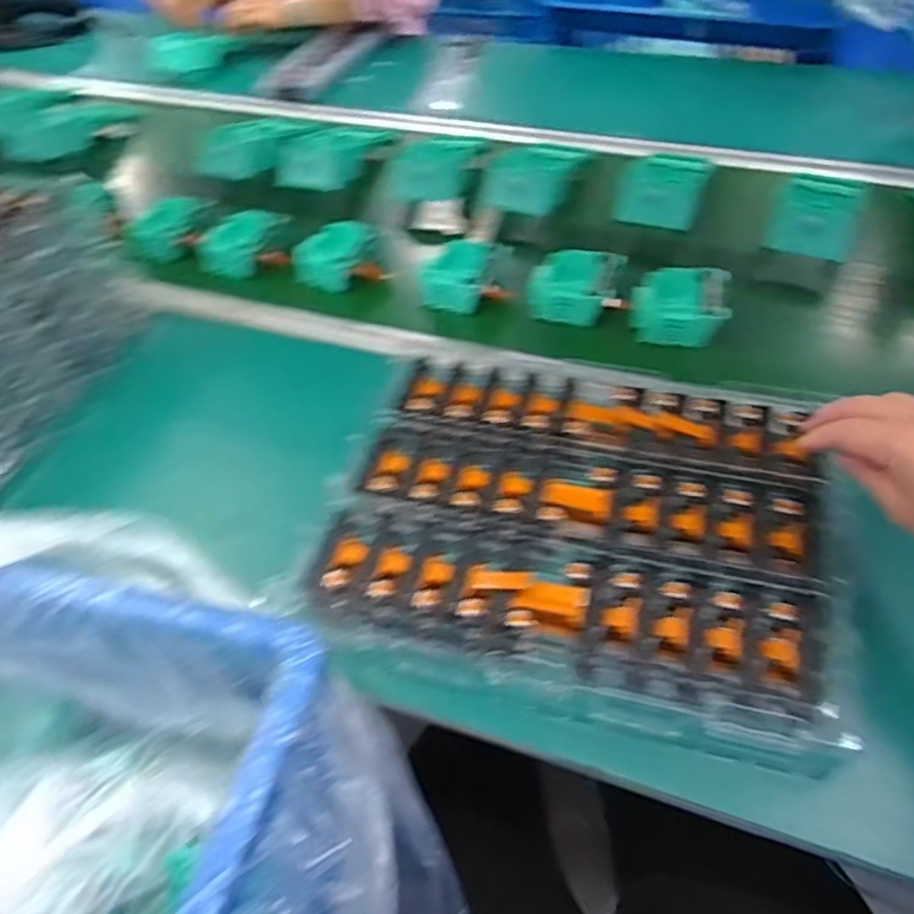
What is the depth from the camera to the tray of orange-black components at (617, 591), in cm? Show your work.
Edges: (308, 601), (853, 737)
True size across the view ≈ 41.4 cm
Size in the image = √((853 - 308)² + (737 - 601)²) = 562 px
Focal length ≈ 690 px
Depth = focal length · true size / size in the image = 690 · 41.4 / 562 = 50.8 cm
